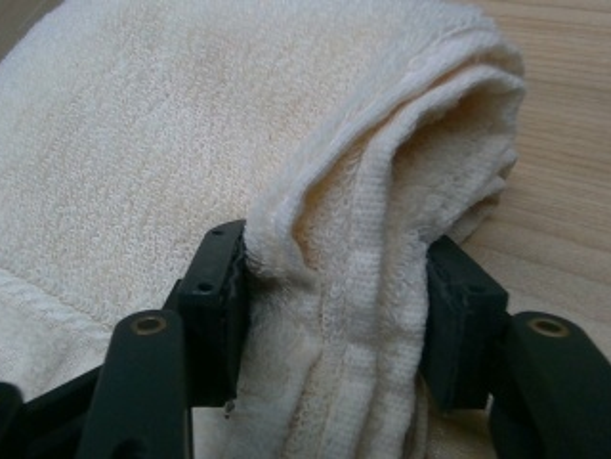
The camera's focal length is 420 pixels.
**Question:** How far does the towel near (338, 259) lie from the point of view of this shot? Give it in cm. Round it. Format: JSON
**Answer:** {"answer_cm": 7}

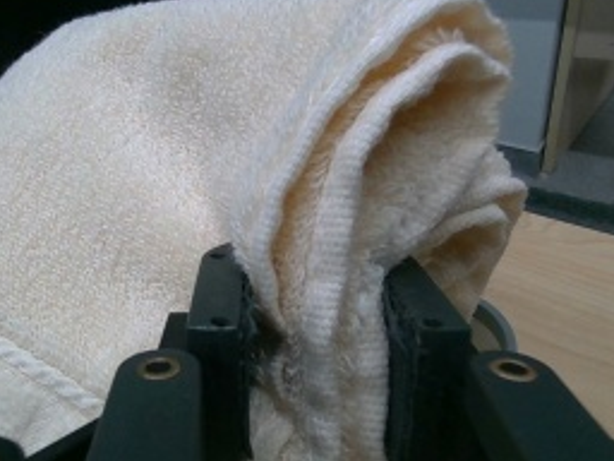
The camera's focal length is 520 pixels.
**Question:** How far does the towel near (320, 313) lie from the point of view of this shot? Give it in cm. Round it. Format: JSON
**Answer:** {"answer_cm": 7}

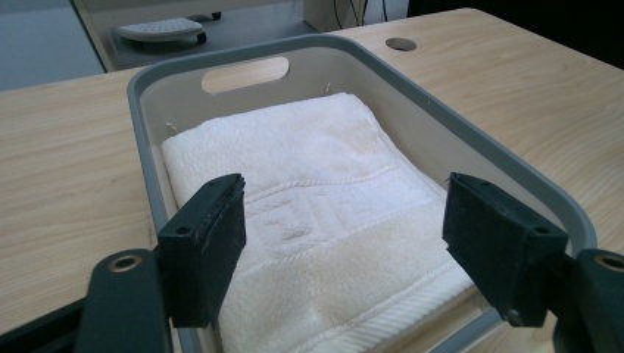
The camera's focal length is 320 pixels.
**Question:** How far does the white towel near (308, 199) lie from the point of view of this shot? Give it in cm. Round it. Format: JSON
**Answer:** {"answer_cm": 19}

